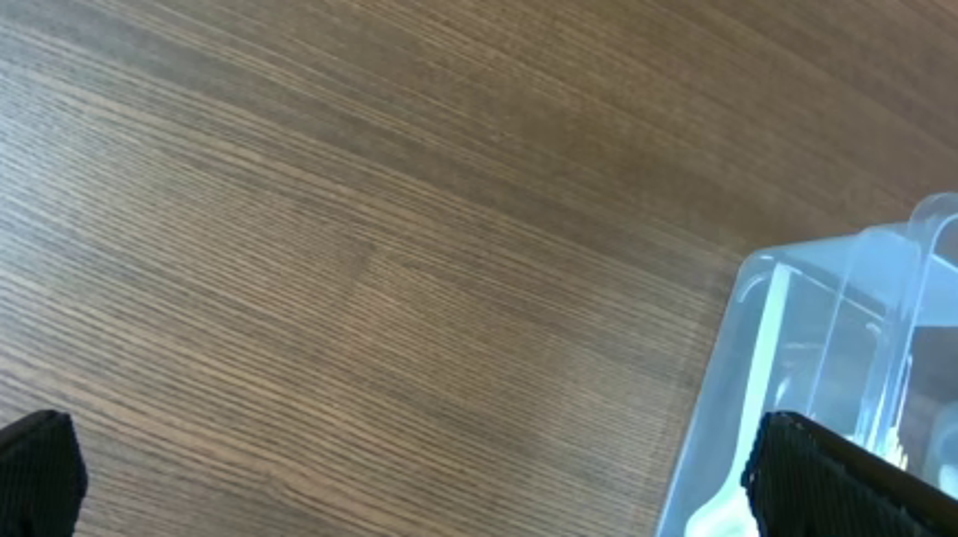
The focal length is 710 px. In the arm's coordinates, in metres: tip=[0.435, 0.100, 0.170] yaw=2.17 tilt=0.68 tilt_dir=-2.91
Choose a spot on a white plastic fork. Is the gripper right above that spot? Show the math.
White plastic fork: at (720, 531)
Spot straight below the gripper: (282, 363)
Error right in the picture ≈ 0.193 m
Error up in the picture ≈ -0.074 m
Picture right, in the arm's axes = (cos(yaw), sin(yaw)) = (cos(2.17), sin(2.17)) = (-0.564, 0.826)
Picture up, in the arm's axes = (-sin(yaw), cos(yaw)) = (-0.826, -0.564)
Move = error right · picture right + error up · picture up = 0.193 · (-0.564, 0.826) + (-0.074) · (-0.826, -0.564) = (-0.048, 0.201) m
New position = tip + move = (0.435, 0.100) + (-0.048, 0.201) = (0.387, 0.301) m
Distance to move = √((-0.048)² + 0.201²) = 0.207 m
Lined up (within 0.02 m)? 0.207 ≥ 0.02, so no
